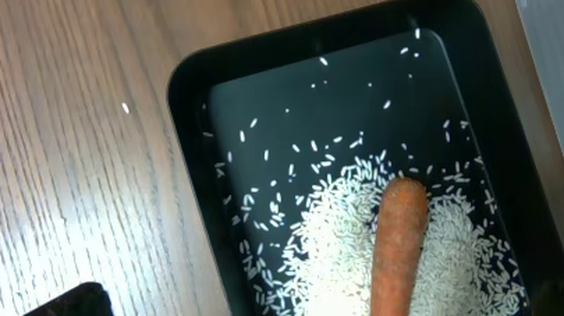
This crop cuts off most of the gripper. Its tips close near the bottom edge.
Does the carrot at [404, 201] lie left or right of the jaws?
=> right
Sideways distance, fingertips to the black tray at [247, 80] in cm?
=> 4.4 to the left
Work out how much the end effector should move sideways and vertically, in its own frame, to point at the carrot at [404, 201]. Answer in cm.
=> 4.9 to the right; 7.0 down
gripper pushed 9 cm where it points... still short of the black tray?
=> yes
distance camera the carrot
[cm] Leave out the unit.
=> 25.9
